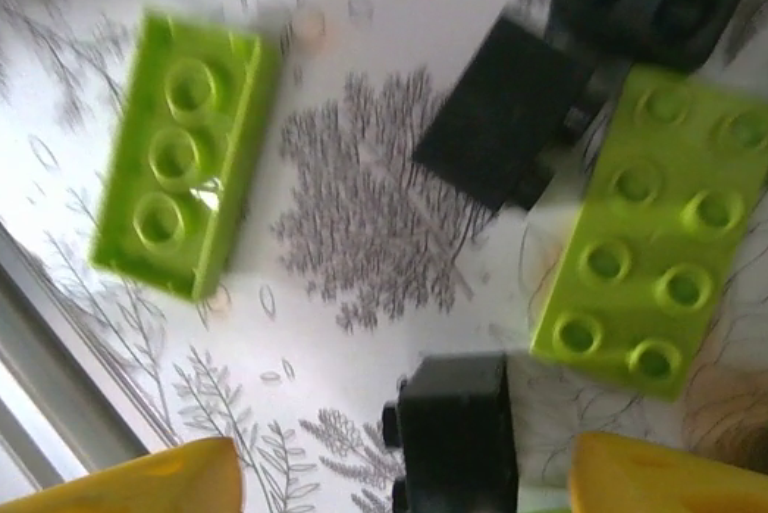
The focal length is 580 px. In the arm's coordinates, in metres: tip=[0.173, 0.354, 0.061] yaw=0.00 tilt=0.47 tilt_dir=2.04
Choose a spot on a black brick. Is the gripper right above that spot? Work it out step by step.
Black brick: pixel (457, 475)
Where the gripper would land: (423, 433)
Gap right in the picture ≈ 0.007 m
Gap up in the picture ≈ -0.008 m
Picture right, in the arm's axes = (cos(yaw), sin(yaw)) = (cos(0.00), sin(0.00)) = (1.000, 0.000)
Picture up, in the arm's axes = (-sin(yaw), cos(yaw)) = (0.000, 1.000)
Move = gap right * picture right + gap up * picture up = 0.007 * (1.000, 0.000) + (-0.008) * (0.000, 1.000) = (0.007, -0.008) m
Goal = tip + move = (0.173, 0.354) + (0.007, -0.008) = (0.180, 0.346) m
Distance to move = sqrt(0.007^2 + (-0.008)^2) = 0.011 m
Lined up (within 0.02 m)? 0.011 < 0.02, so yes
